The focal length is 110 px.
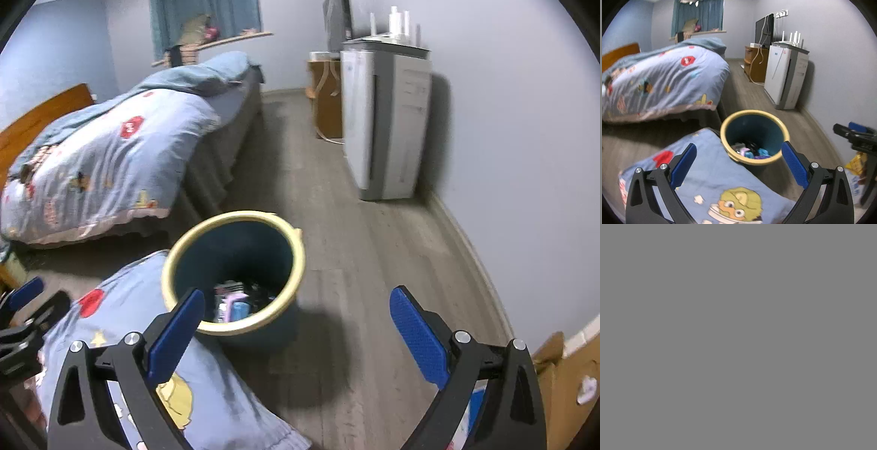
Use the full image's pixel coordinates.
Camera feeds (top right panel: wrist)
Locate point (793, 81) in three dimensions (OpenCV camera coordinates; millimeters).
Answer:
(467, -275, 795)

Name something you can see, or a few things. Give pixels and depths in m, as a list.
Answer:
- white air purifier (786, 75): 0.762 m
- brown cabinet (754, 65): 1.285 m

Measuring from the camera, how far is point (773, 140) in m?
0.471

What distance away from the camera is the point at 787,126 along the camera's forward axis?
2.611 feet

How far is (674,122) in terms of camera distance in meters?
0.740

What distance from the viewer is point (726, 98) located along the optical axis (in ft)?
3.518

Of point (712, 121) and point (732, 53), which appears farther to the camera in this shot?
point (732, 53)

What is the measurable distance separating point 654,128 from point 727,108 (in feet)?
2.220

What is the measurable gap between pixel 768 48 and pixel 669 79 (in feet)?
4.296

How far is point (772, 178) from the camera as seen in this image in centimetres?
47.4

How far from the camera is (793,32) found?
78.5 centimetres

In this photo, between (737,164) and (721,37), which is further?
(721,37)

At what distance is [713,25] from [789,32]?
2588mm

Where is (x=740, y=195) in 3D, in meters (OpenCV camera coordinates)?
(0.002, 0.226, 0.229)

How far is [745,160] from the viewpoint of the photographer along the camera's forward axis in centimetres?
29.2

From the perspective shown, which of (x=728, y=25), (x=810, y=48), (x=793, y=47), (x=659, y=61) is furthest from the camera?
(x=728, y=25)

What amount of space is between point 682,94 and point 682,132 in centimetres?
38.9

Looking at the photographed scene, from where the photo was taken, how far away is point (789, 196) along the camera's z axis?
37.7 centimetres
